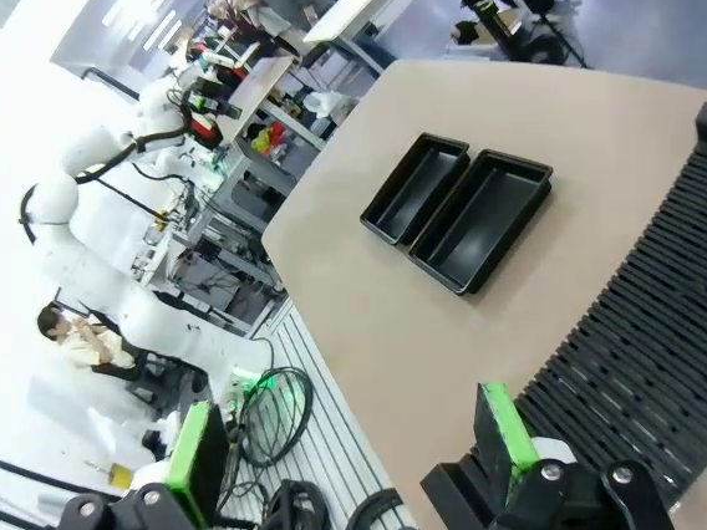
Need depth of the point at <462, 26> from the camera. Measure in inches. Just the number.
95.0
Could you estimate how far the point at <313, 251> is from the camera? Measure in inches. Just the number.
35.7
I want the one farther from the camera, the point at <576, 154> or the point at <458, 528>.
point at <576, 154>
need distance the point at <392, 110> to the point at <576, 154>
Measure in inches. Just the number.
20.9
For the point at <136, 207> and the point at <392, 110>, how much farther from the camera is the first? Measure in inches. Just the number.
66.1
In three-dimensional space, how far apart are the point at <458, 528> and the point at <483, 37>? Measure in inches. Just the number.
109.6
